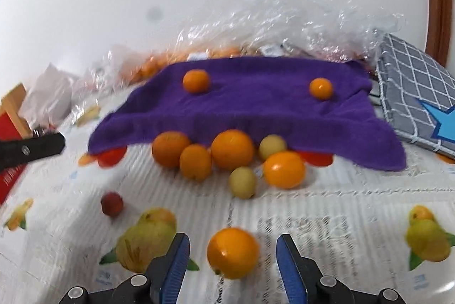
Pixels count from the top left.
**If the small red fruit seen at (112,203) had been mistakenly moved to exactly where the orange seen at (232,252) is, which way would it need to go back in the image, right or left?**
Left.

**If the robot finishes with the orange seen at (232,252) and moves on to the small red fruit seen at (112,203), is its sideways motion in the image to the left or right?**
Left.

